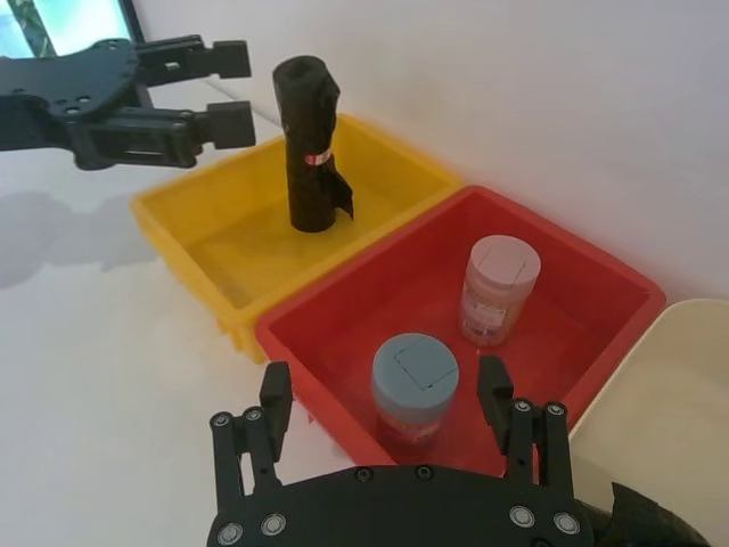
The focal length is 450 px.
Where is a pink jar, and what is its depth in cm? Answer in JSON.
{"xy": [502, 272], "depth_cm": 30.9}
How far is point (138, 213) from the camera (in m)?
0.366
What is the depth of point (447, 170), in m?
0.417
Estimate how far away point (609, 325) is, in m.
0.354
